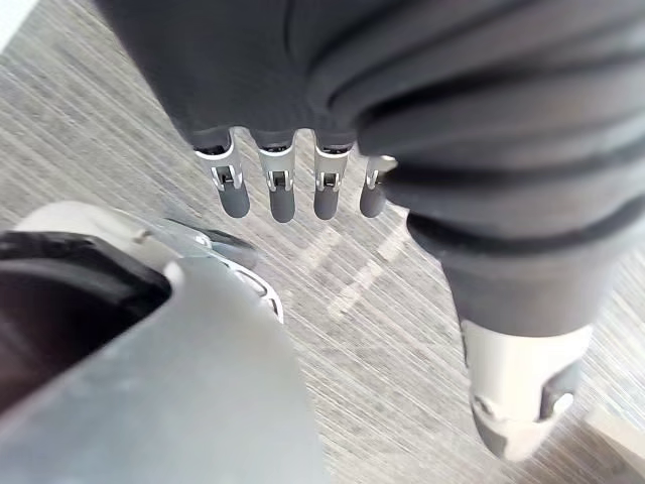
Depth of the spot at pixel 329,123 from the viewer in centimetres? Answer: ~8.7 cm
The spot at pixel 372,323: how much farther than the spot at pixel 41,360 in centimetres? Answer: ~59.2 cm
The spot at pixel 67,86 closer than the spot at pixel 255,115? Answer: no
Length of the straight line joining the spot at pixel 255,115 and the spot at pixel 372,323 in centimetres? Answer: ~64.6 cm
